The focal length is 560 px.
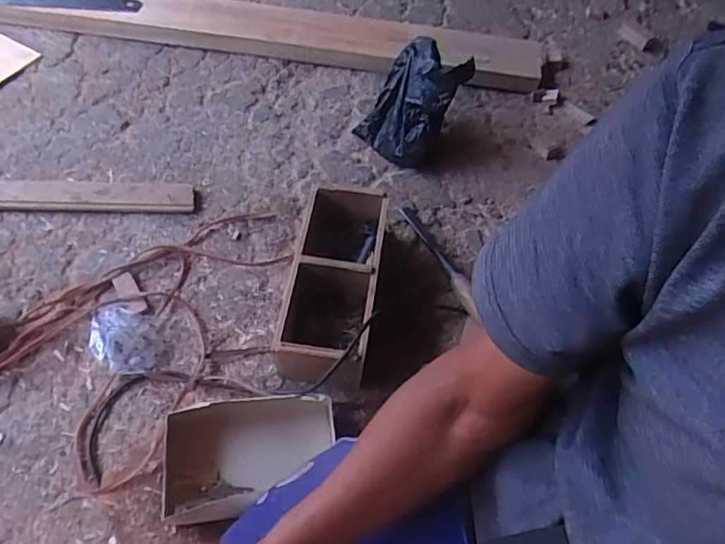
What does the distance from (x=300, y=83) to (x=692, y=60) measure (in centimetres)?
102.5

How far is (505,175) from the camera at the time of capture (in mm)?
1089

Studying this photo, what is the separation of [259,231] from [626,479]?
2.395 feet

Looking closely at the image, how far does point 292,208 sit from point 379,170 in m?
0.186

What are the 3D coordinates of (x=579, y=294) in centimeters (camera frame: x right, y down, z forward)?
(11.1, 1.1, 28.8)

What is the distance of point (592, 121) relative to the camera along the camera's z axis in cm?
116.1

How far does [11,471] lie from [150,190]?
47.0 centimetres

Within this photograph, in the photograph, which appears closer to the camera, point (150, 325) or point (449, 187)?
point (150, 325)

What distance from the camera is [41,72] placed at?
1.119 metres

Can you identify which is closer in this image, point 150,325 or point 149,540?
point 149,540

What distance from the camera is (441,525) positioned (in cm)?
51.2

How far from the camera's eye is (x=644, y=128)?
24.9 cm

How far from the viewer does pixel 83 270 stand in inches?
35.85

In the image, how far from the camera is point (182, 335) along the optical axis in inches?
33.84

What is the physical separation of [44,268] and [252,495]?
20.03 inches

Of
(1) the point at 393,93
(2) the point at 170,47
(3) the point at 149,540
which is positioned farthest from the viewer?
(2) the point at 170,47

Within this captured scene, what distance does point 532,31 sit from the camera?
4.383 ft

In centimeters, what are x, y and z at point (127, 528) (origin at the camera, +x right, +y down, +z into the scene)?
(-28.9, 31.6, 69.2)

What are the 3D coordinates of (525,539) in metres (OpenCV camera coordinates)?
(0.118, 0.194, 0.409)

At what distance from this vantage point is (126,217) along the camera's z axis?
961 mm

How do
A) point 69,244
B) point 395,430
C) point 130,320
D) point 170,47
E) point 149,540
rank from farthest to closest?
point 170,47 > point 69,244 > point 130,320 > point 149,540 > point 395,430

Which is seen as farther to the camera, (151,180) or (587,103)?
(587,103)

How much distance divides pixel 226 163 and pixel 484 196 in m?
0.483
